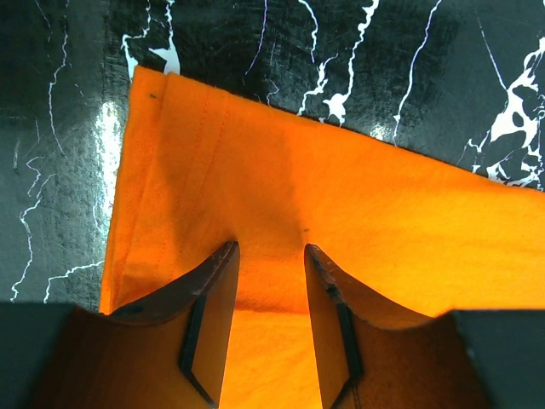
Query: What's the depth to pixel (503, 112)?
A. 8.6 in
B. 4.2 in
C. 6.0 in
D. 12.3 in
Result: C
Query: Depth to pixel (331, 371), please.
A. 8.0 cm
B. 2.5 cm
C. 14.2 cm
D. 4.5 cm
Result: A
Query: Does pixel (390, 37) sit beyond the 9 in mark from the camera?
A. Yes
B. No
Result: B
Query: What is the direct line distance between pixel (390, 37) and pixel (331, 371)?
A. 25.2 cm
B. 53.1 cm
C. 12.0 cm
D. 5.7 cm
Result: C
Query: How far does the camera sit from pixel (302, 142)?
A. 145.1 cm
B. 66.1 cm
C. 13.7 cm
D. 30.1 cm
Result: C
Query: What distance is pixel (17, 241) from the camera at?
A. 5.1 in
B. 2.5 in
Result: A
